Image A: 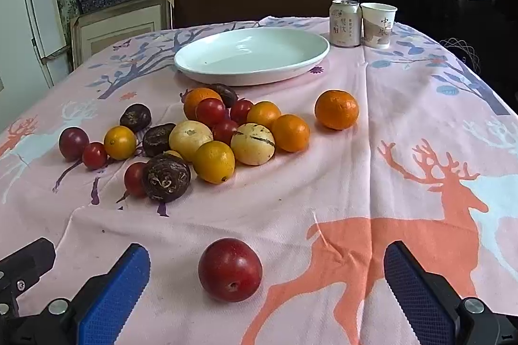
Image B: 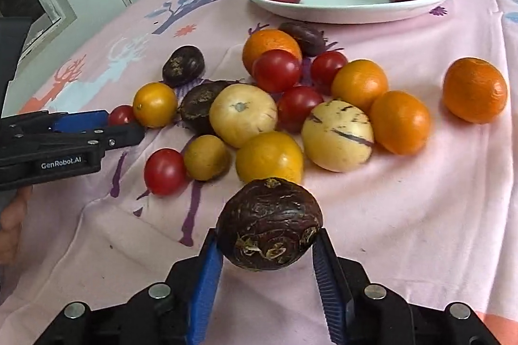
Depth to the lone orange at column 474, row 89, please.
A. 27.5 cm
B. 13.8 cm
B
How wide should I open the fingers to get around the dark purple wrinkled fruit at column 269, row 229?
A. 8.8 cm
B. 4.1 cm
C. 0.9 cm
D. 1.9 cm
B
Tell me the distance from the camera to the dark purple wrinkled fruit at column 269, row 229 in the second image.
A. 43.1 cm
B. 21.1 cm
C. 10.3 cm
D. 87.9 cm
C
